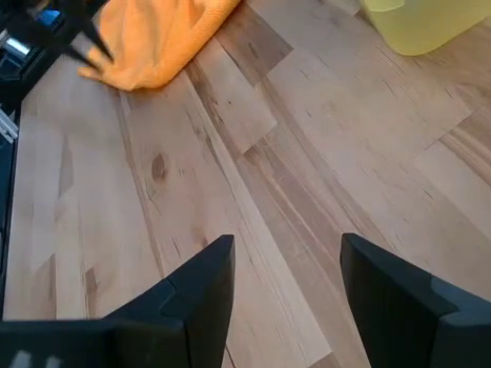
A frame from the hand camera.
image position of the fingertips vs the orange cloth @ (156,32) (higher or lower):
lower
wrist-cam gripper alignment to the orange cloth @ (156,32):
12 centimetres to the left, then 9 centimetres up
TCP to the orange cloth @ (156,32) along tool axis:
30 centimetres
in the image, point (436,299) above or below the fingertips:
below
